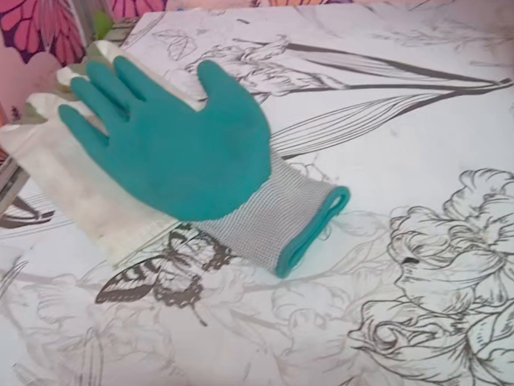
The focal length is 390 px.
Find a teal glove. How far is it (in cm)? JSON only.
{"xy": [196, 163], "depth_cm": 24.9}
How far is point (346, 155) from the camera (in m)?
0.260
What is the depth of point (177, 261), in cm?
22.8
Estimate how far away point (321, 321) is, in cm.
19.4
